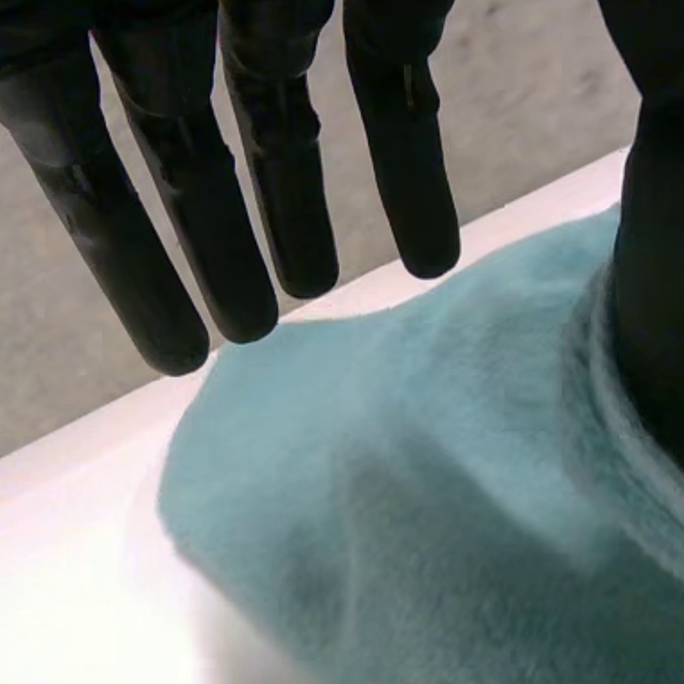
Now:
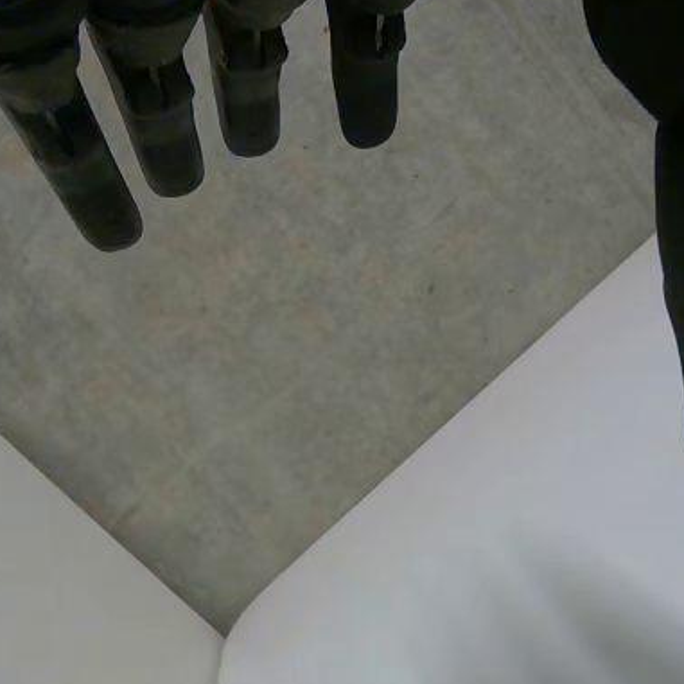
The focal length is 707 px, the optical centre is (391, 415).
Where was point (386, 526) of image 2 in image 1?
[63, 456]
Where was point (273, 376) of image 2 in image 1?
out of view
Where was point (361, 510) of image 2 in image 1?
[55, 437]
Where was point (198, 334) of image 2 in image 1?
out of view
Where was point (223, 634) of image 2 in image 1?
out of view
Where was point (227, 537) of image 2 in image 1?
out of view
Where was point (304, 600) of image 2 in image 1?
out of view
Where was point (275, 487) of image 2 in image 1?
out of view
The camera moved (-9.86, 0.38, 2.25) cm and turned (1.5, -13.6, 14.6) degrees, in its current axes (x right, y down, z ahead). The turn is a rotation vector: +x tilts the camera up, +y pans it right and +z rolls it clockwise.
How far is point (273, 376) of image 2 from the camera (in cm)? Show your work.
Match in image 1: out of view, so can't triangulate
Estimated depth ≈ 62.2 cm
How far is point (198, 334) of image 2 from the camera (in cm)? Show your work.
Match in image 1: out of view, so can't triangulate
Estimated depth ≈ 60.6 cm
